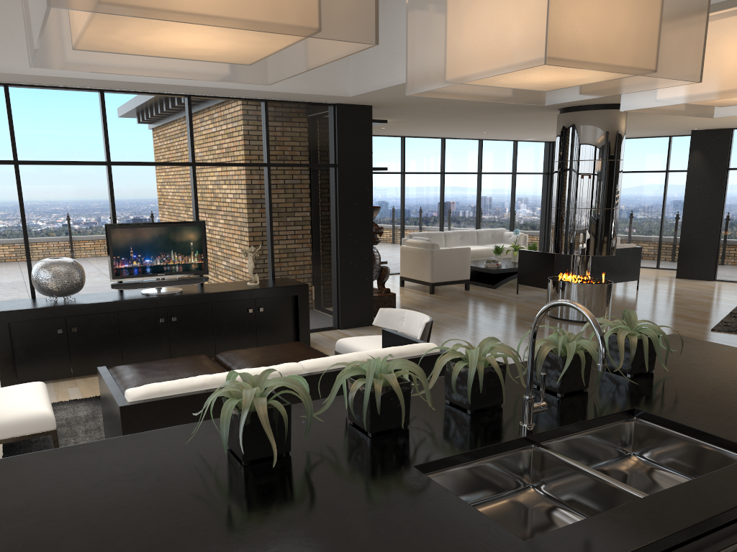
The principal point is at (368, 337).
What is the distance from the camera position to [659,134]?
12.7 m

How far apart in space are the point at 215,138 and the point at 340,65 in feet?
5.16

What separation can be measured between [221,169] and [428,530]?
6371 millimetres

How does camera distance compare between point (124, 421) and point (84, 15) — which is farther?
point (124, 421)

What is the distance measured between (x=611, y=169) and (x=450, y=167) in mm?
5807

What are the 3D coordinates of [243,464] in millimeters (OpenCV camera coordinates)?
(-334, 343, 1700)

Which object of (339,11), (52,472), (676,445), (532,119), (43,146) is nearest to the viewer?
(339,11)

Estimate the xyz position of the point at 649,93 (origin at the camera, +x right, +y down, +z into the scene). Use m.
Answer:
(0.95, -0.82, 2.14)

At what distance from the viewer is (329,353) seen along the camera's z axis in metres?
6.98

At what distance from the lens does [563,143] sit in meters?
8.12

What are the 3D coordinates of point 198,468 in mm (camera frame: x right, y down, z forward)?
(-449, 349, 1676)

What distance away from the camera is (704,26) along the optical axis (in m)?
1.58

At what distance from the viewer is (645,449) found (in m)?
2.09

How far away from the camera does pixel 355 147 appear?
770cm

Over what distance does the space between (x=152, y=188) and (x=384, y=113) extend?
3.47m

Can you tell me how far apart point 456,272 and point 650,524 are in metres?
9.61

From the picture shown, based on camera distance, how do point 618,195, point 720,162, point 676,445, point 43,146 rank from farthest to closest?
point 720,162
point 618,195
point 43,146
point 676,445

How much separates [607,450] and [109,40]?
5.94ft

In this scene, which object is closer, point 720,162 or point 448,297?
point 448,297

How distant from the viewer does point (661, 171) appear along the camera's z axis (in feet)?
43.3

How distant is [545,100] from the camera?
2.06m

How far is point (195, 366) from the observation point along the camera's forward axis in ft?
15.6

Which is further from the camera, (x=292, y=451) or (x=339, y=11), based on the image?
(x=292, y=451)
